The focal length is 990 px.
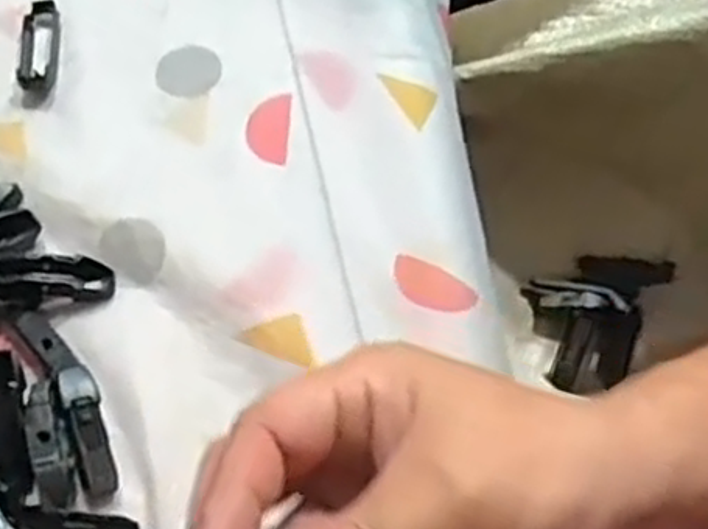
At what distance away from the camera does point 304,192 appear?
452 millimetres

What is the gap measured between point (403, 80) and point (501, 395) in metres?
0.253

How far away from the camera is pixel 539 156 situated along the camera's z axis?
0.701m

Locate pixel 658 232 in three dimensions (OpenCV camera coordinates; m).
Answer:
(0.211, -0.021, 0.720)

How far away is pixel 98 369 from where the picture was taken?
1.366 feet

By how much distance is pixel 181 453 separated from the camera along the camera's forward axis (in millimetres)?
400

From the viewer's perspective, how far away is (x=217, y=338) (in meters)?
0.420

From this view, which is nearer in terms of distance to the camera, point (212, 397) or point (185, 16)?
point (212, 397)

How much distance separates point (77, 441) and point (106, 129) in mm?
156

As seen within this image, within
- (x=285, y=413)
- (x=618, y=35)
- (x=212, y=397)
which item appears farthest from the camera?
(x=618, y=35)

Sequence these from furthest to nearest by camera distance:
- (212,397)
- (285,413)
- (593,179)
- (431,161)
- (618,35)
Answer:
(593,179), (618,35), (431,161), (212,397), (285,413)

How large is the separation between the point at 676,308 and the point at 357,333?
0.381 metres

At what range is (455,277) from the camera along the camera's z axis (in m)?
0.426

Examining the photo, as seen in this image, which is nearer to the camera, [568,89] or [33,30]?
[33,30]

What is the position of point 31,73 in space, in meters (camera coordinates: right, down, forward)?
(-0.156, -0.092, 0.475)

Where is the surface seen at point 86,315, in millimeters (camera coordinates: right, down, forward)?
(-118, 22, 427)

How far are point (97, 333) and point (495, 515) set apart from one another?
0.243 m

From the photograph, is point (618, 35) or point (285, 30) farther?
point (618, 35)

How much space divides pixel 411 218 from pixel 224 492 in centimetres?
23.5

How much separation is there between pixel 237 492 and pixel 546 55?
46.8 centimetres

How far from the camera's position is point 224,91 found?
482 millimetres

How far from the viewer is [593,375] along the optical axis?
71.5 centimetres

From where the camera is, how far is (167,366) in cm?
41.8
